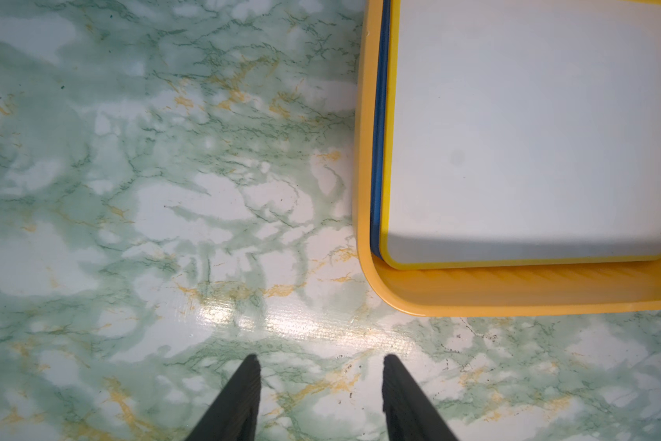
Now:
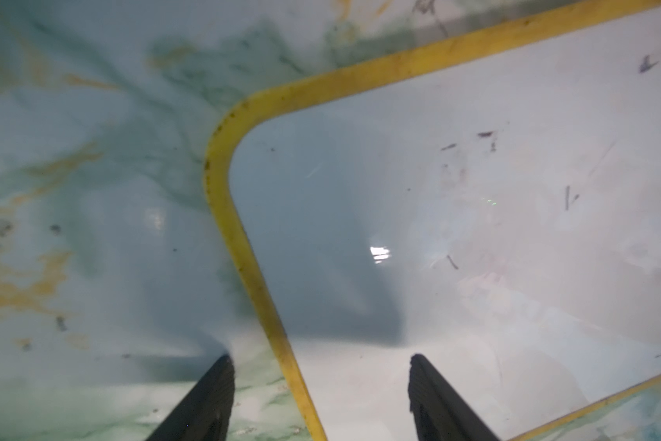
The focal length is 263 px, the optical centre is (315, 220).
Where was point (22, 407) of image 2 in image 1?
[325, 426]
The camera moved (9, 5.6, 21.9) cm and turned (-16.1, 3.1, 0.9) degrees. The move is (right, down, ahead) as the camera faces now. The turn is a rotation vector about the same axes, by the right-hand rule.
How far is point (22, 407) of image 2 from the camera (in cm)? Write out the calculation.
Same point in image 1: (325, 426)
Lens distortion: small, but non-square pixels can throw off triangulation
Depth ≈ 8.4 cm
